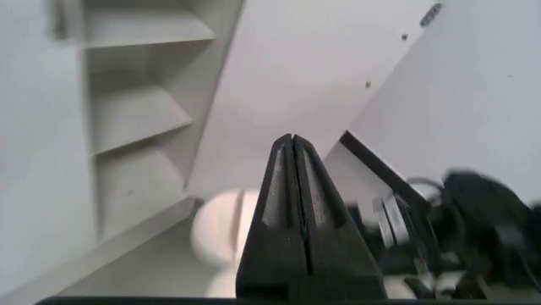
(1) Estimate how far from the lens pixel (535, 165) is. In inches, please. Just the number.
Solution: 35.7
